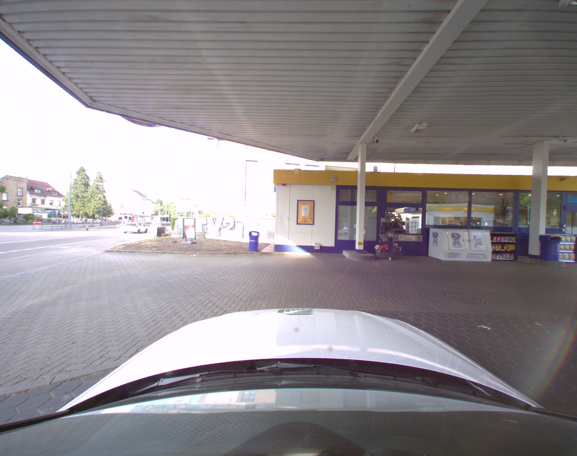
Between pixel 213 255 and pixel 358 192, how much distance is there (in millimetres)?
6589

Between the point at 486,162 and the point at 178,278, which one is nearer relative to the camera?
the point at 178,278

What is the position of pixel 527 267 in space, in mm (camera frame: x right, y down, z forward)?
(8090, 1367, 7419)

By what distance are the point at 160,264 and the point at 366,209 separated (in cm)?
836

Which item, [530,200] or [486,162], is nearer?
[530,200]

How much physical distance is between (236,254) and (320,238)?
12.2 ft

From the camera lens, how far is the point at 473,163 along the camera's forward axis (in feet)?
34.6

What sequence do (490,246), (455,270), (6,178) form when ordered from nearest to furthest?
(455,270) → (490,246) → (6,178)

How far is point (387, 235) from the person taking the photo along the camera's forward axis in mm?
9044

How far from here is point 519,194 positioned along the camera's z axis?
9048 mm

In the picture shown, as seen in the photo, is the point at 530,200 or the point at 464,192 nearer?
the point at 530,200

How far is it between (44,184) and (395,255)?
105534 millimetres

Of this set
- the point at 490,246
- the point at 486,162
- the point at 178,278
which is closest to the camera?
the point at 178,278

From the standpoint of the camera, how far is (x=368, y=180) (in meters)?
9.15

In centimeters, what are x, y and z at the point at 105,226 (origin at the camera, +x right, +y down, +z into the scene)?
(-3780, -13, 4360)

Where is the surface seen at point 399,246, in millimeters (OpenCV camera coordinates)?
(4563, 827, 9258)

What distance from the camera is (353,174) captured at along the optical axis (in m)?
9.21

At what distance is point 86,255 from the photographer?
1049 cm

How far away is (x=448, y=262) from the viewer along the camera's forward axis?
25.9 feet

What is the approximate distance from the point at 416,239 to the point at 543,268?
379 centimetres

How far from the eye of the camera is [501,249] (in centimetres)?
863

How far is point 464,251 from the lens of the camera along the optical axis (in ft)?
27.0

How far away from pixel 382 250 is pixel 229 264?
18.5ft
